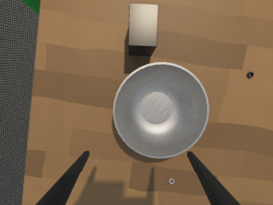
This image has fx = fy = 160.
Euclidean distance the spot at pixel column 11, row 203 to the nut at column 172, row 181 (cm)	111.3
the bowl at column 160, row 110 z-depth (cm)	28.8
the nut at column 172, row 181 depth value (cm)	30.0
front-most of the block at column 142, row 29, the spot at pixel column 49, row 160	block at column 142, row 29
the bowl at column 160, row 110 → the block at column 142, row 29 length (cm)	13.8
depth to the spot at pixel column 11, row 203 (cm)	92.6
